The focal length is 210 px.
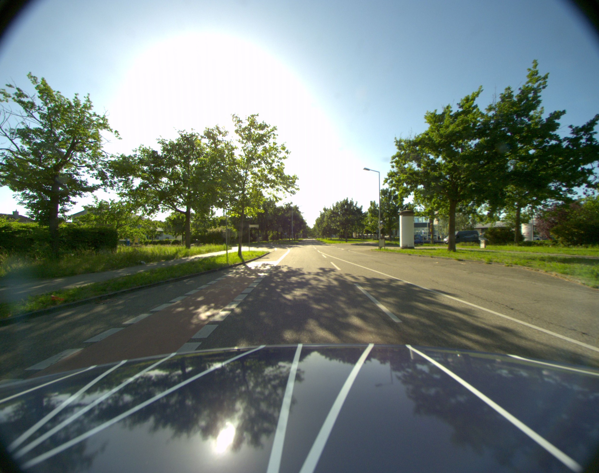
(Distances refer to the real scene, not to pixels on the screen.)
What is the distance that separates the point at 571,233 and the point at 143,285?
1077 inches

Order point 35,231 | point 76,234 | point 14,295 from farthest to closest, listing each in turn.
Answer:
point 76,234 → point 35,231 → point 14,295

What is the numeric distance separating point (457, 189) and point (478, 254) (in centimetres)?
496

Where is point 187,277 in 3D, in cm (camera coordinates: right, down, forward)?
(-500, 169, 928)

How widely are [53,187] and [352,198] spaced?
4679 cm

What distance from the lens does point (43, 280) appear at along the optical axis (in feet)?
27.5

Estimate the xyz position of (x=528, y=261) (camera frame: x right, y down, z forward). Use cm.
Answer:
(1235, 122, 1139)

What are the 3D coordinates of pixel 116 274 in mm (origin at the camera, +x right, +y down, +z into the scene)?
(-8527, 1647, 9742)

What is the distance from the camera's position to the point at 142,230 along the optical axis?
89.9 feet

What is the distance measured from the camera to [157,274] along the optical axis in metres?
9.01

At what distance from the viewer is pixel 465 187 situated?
13.9 m

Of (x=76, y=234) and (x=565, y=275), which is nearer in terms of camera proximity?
(x=565, y=275)

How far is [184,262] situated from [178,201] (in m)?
11.3

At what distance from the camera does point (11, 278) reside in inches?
334

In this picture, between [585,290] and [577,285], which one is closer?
[585,290]

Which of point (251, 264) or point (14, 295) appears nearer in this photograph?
point (14, 295)

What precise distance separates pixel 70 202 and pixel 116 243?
21.1 ft

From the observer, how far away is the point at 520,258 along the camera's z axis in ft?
41.3

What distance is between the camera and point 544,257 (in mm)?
12503

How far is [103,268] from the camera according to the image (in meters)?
10.3

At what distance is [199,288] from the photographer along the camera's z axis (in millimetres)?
7509

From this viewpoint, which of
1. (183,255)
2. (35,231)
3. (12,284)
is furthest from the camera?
(183,255)

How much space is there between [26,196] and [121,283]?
784 cm
